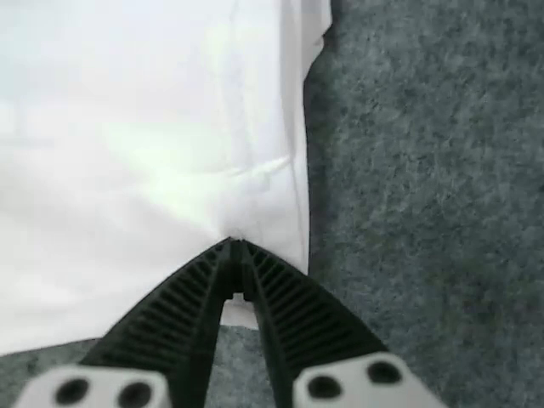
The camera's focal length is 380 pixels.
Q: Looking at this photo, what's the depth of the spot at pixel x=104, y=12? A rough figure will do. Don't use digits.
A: Five inches
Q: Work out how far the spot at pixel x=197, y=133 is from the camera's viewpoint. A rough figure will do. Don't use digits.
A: Five inches
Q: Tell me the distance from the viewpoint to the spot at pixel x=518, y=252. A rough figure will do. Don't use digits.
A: Six inches
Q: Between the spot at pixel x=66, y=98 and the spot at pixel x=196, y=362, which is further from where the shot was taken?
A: The spot at pixel x=66, y=98
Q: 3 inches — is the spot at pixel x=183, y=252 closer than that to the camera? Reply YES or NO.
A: NO
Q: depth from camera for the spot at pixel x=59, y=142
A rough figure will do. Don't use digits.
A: Five inches
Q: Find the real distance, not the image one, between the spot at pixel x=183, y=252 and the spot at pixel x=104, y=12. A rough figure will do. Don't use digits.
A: Three inches
